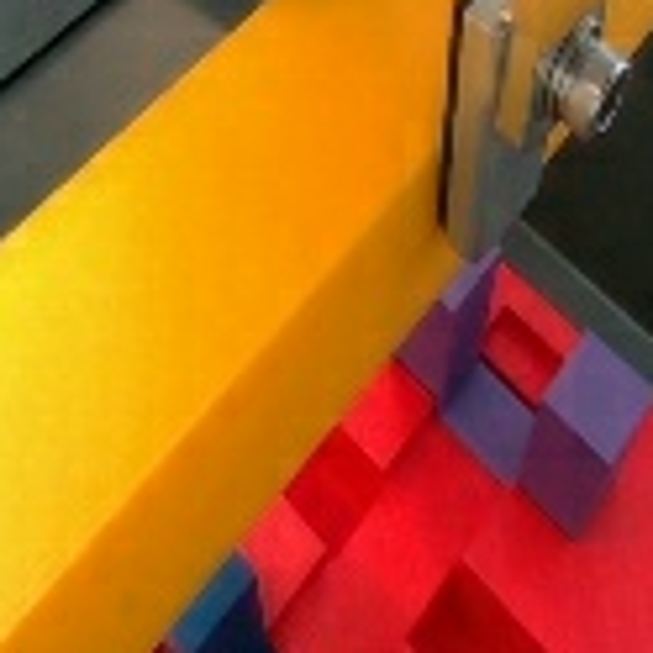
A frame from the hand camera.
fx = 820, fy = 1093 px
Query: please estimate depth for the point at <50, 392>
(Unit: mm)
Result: 108 mm
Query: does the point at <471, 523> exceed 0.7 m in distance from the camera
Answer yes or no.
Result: no
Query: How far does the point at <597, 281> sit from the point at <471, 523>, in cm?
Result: 15 cm
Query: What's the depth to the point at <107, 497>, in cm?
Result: 10 cm
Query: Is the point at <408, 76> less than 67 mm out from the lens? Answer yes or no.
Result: no
